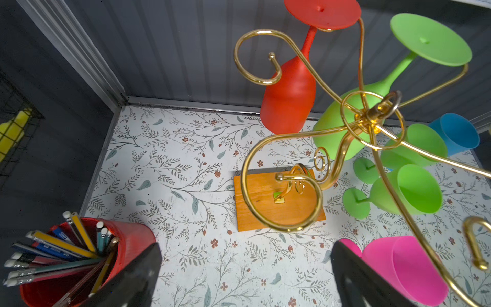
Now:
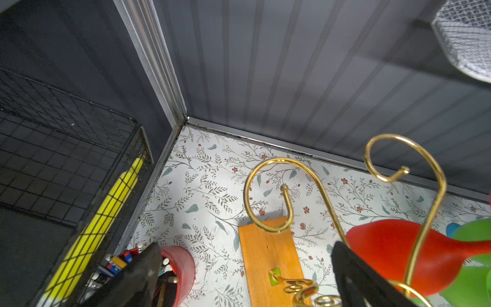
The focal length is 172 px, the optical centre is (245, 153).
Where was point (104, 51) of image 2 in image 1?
out of view
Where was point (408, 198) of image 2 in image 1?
hidden
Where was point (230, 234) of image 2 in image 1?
[188, 200]
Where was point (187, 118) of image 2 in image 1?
[127, 98]
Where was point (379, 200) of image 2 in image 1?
hidden
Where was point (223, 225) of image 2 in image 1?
[180, 193]
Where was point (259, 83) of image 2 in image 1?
[187, 41]
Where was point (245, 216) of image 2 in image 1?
[201, 180]
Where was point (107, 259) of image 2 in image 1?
[29, 236]
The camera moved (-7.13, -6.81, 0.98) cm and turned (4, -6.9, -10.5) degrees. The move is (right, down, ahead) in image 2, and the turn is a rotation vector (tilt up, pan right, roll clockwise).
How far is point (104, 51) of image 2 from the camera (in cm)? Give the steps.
Same point in image 1: out of view, so can't triangulate
Depth by eye ≈ 27.9 cm
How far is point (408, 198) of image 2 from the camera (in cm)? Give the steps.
Same point in image 1: hidden, so can't triangulate
Depth by eye ≈ 48.6 cm
